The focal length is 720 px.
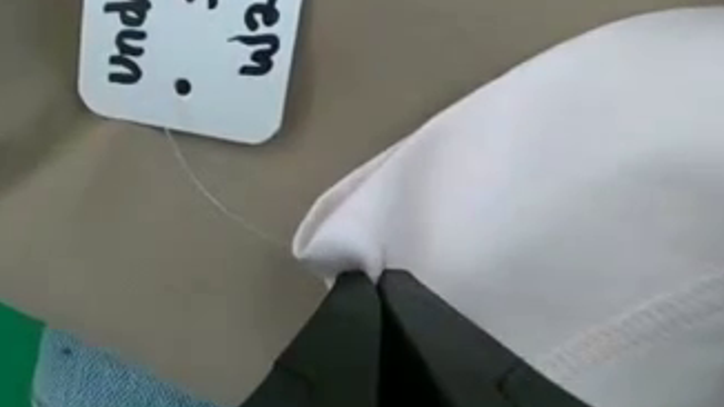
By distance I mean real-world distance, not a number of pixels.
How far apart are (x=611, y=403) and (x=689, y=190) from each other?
1.51 inches

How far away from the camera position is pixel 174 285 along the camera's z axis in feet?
0.395

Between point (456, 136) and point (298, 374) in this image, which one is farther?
point (456, 136)

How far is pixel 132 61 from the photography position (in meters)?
0.116

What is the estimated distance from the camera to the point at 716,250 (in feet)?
0.407

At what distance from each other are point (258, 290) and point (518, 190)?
47 mm

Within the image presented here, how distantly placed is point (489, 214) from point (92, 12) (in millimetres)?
73

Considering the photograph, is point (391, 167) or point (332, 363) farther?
point (391, 167)

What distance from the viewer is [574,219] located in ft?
0.400

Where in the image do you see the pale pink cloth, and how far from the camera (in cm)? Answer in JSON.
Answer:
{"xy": [332, 243], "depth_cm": 11.3}

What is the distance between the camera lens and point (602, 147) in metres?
0.121

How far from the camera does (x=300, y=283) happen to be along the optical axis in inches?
4.91

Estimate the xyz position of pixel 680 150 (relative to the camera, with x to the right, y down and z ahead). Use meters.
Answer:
(0.051, -0.009, 0.121)

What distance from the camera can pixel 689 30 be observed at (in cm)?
12.3

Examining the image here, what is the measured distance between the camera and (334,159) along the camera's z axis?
0.125 metres

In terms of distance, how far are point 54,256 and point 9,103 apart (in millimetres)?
26

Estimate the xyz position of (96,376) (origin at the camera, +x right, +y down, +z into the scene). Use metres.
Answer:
(-0.055, 0.036, 0.144)
